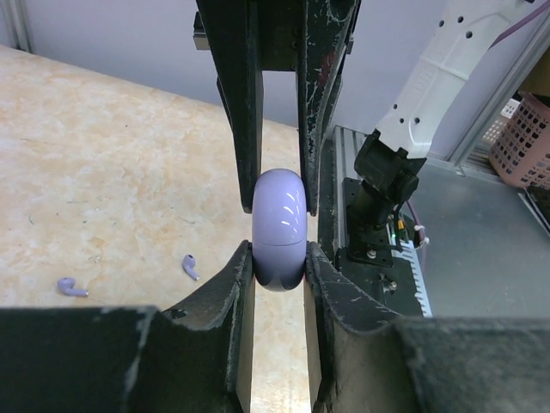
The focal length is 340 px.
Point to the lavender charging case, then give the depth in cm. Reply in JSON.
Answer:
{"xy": [280, 215], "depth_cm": 12.0}

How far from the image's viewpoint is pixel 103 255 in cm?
39.2

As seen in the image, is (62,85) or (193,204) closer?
(193,204)

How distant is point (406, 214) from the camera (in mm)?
598

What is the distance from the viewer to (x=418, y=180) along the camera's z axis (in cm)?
44.3

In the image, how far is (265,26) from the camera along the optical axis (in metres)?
0.147

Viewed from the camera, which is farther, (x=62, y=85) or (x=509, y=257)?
(x=62, y=85)

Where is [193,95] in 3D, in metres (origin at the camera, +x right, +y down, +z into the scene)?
(-0.198, -0.258, 0.773)

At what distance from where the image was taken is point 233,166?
58.2 cm

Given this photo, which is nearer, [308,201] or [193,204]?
[308,201]

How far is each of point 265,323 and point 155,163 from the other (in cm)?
31.3

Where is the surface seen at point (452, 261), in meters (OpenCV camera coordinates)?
(0.277, 0.087, 0.534)

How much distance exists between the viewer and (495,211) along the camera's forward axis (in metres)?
0.680

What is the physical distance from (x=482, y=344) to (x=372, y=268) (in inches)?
18.35

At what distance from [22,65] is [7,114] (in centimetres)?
18.9

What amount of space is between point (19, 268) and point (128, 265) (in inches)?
4.24

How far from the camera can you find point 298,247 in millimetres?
119

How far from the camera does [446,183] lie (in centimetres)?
71.8
